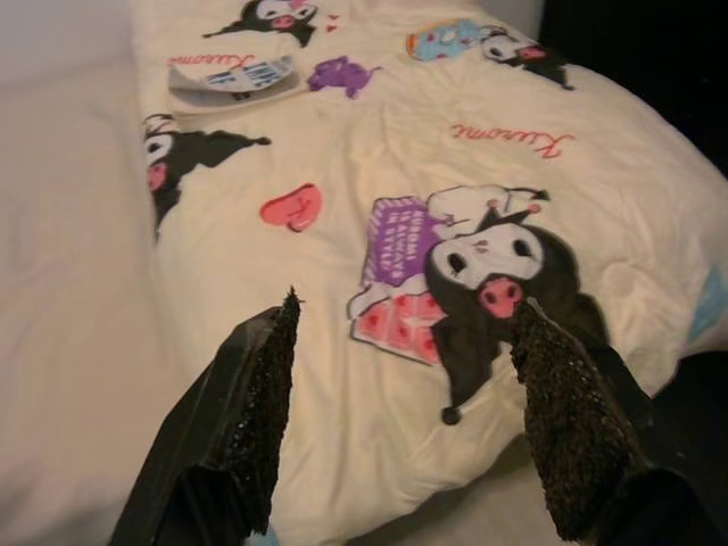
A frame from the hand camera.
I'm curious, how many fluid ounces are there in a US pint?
There are 16 US fluid ounces in a US pint.
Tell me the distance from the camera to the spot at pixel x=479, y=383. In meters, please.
Approximately 0.407 m.
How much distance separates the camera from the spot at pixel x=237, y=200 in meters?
Approximately 0.547 m.
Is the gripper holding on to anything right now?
No, nothing
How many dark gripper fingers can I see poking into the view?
Two
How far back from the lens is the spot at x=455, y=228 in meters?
Approximately 0.474 m.
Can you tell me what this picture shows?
An open black gripper is over cream-coloured bedding printed with Kuromi cartoon characters, with a plain pale cloth surface to the left.
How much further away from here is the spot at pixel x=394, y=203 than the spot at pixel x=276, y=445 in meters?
Approximately 0.417 m.
